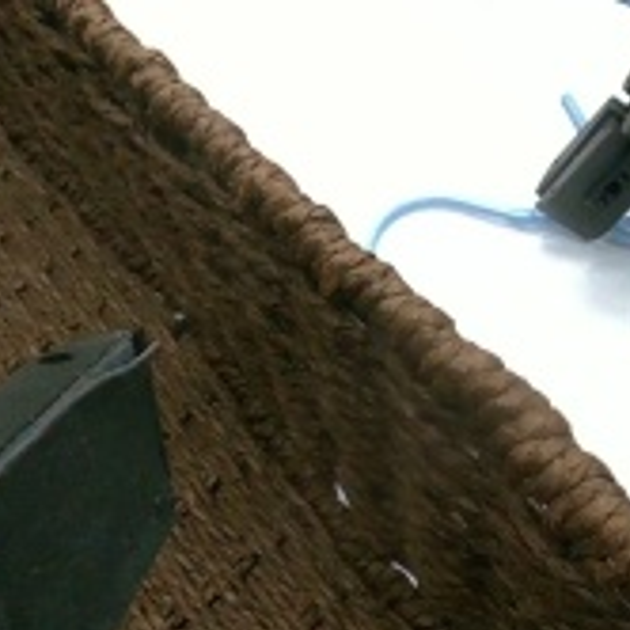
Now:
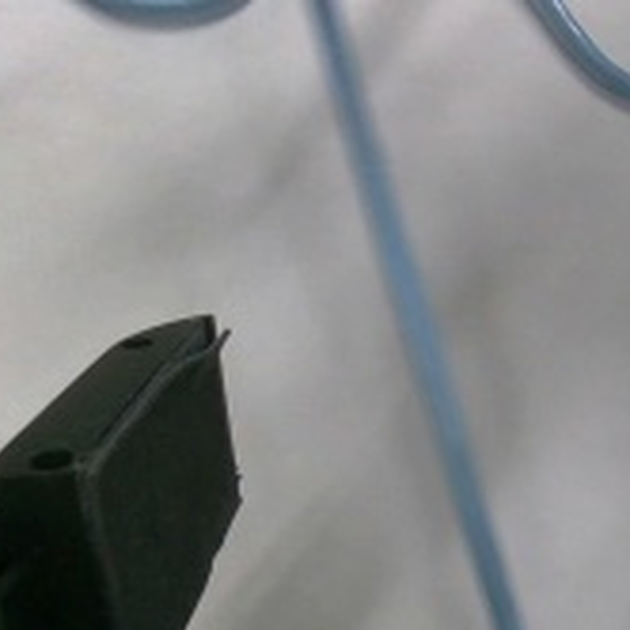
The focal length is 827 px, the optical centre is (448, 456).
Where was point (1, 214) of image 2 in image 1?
[589, 271]
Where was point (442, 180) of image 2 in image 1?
out of view
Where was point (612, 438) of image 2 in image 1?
out of view
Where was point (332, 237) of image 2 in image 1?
out of view
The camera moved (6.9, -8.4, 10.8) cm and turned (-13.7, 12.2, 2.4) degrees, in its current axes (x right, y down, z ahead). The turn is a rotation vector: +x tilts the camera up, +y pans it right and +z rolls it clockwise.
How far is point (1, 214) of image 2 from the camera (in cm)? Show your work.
In image 1: (589, 271)
Lens distortion: small
Without the rotation = (589, 271) rotated by (13.7, -12.2, -2.4) degrees = (402, 48)
Parallax in x = 402 - 1 = 401 px
Pixels from centre = 402 - 448 = -46 px
Depth = (focal length * move right - pixels from centre * move ahead) / parallax = (827 * 6.9 - (-46) * 10.8) / 401 = (5706.3 - (-496.8)) / 401 = 6203.1 / 401 = 15.5 cm
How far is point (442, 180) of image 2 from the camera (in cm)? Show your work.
In image 1: out of view, so can't triangulate
Estimated depth: about 17.4 cm
